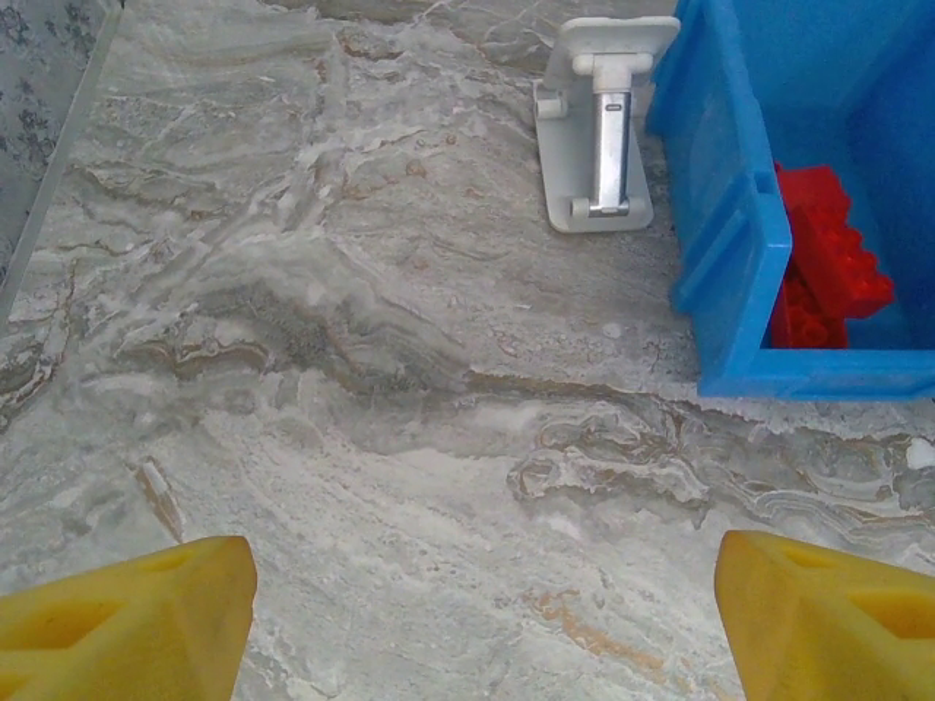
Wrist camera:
If the bin at x=796, y=83 gets towed away from the middle of the image, which side goes last, left or right? -> Left.
If the gripper moved right, as seen from its wrist camera, would that carry it toward the small white bracket at x=602, y=57? -> Yes.
Where would the bin at x=796, y=83 land, top or bottom, once the image is given a quarter-turn clockwise? -> Bottom.
